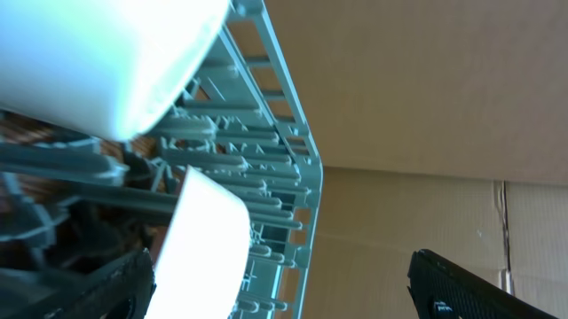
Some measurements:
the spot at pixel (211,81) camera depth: 30 centimetres
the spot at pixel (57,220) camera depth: 16 centimetres
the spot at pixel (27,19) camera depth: 8 centimetres
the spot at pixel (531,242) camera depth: 61 centimetres
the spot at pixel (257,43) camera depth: 27 centimetres
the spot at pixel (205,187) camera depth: 17 centimetres
